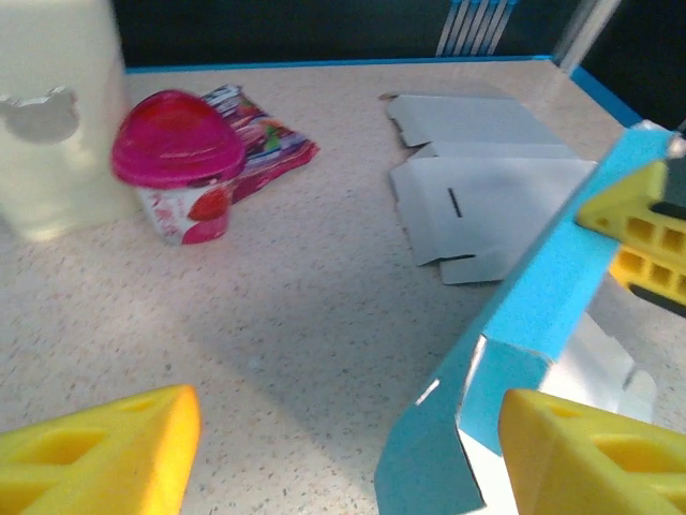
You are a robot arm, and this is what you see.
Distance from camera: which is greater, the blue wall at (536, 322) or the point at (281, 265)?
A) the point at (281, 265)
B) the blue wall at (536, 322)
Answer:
A
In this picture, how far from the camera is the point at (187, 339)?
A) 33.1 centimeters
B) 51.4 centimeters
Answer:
A
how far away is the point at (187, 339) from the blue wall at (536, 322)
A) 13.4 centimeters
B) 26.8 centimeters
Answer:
B
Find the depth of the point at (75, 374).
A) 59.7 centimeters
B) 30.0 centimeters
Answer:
B
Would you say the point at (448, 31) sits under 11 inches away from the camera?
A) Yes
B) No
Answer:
B
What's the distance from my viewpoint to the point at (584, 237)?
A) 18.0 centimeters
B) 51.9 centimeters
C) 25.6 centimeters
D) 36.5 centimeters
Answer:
A
